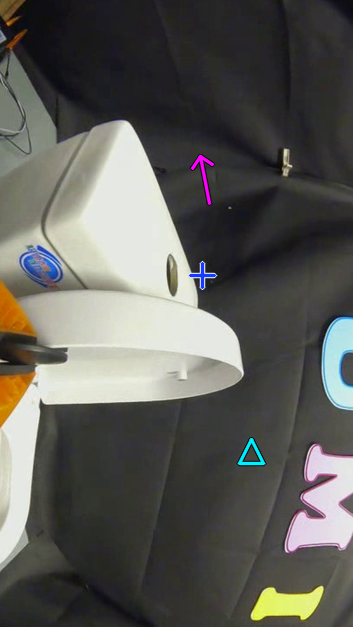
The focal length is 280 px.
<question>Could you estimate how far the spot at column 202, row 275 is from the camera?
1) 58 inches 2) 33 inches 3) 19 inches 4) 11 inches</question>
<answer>2</answer>
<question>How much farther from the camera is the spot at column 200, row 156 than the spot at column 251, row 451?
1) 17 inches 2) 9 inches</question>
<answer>2</answer>
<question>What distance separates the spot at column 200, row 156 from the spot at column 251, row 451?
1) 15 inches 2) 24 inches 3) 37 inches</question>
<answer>3</answer>
